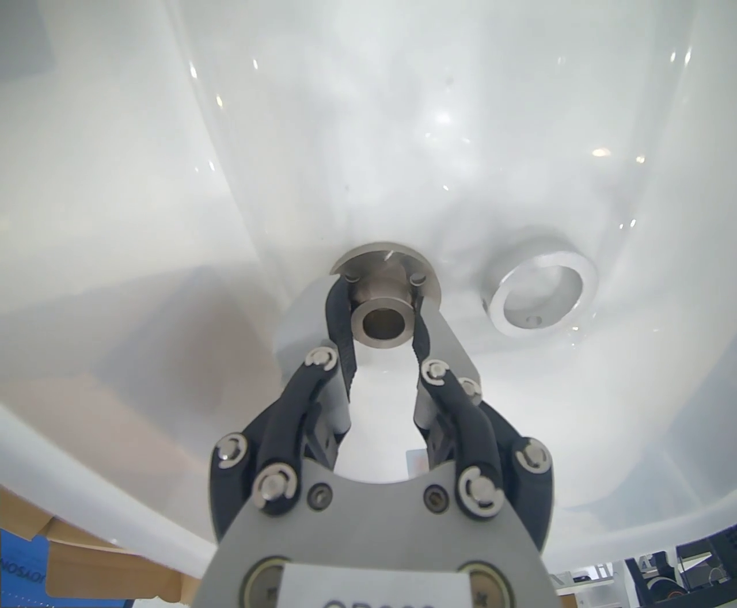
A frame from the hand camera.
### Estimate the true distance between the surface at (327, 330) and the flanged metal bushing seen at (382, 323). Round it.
3 centimetres

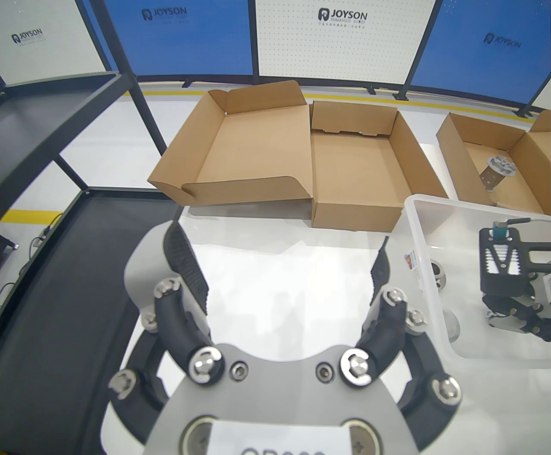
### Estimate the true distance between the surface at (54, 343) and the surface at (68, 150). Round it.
153 centimetres

